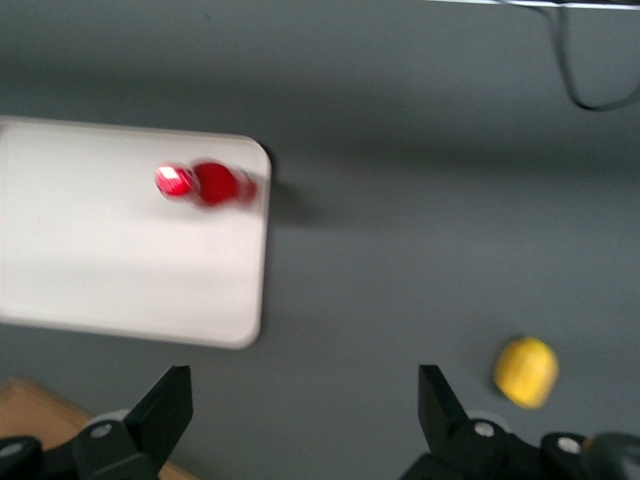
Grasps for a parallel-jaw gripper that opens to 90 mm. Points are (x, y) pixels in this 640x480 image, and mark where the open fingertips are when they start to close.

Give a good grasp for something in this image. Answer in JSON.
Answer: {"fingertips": [[196, 212], [202, 158]]}

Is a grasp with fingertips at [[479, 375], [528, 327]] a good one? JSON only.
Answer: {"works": false, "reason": "slips"}

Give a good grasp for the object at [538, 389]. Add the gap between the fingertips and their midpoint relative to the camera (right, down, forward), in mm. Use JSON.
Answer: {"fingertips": [[486, 362], [555, 371]], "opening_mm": 88, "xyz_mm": [248, 160, 483]}

